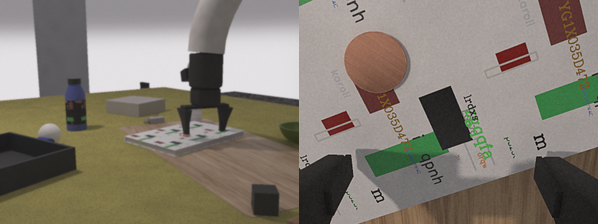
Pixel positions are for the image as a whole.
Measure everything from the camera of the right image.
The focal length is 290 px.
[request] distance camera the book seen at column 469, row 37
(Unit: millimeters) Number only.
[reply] 98
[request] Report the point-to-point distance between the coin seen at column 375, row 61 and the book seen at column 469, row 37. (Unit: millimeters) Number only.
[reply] 33
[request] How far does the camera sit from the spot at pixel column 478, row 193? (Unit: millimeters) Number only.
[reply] 136
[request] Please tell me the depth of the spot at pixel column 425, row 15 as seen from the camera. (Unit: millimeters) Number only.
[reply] 95
